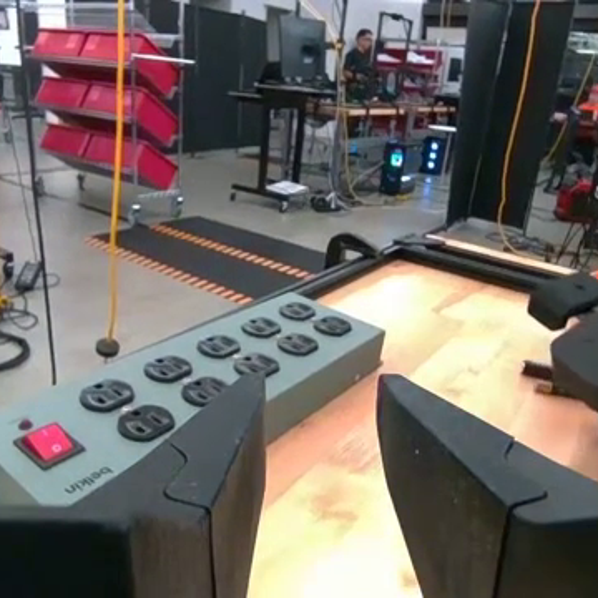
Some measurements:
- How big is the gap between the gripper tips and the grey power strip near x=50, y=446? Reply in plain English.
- The separation between the fingertips and the grey power strip near x=50, y=446 measures 23.6 cm.
